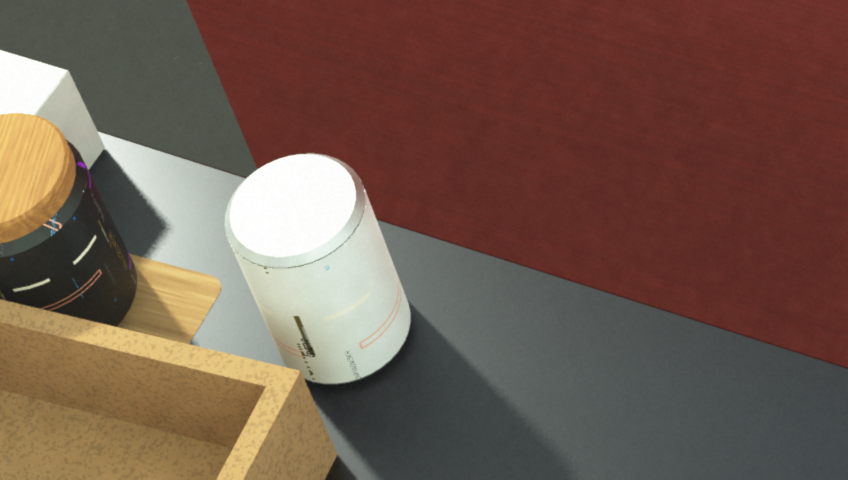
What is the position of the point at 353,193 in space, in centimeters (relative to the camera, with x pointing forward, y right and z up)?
(151.7, -3.6, 2.4)

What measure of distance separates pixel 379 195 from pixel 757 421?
0.84 m

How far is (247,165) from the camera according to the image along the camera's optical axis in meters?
2.82

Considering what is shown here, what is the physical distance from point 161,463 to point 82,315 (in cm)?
9.7

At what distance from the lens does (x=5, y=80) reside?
5.522ft

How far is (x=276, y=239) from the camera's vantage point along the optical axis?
1.51 meters

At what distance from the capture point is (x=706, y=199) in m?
2.08

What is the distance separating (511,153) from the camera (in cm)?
217.0

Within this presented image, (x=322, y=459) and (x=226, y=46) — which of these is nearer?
(x=322, y=459)

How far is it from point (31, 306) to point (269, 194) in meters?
0.16

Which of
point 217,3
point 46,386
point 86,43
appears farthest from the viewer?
point 86,43

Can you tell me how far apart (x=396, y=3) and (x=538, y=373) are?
58.7cm

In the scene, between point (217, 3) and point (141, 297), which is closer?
point (141, 297)

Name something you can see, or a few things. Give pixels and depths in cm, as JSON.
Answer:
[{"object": "can", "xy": [318, 268], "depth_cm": 150.6}]

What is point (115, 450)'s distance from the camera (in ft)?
5.21

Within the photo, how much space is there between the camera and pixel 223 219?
1.68 m

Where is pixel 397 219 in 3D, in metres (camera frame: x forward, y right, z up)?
(2.335, -0.021, 0.016)

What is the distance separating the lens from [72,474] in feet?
5.20
